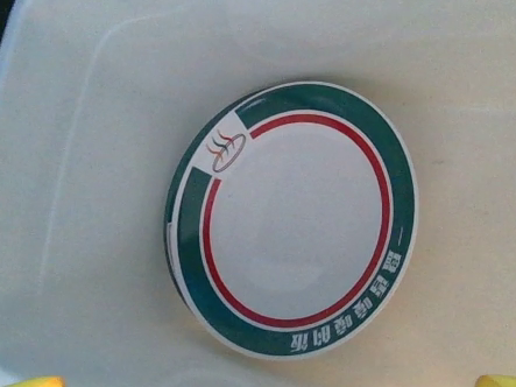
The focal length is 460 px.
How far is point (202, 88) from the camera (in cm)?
34.2
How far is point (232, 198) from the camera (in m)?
0.334
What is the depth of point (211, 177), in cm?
33.6
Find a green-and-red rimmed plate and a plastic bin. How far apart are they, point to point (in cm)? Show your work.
Green-and-red rimmed plate: pixel (291, 220), depth ≈ 31.3 cm
Plastic bin: pixel (98, 85), depth ≈ 29.6 cm
Difference in the image plane ≈ 15.4 cm
Depth difference = 31.3 − 29.6 = 1.7 cm
Distance = √(difference in the image plane² + depth difference²) = √(15.4² + 1.7²) = 15.5 cm
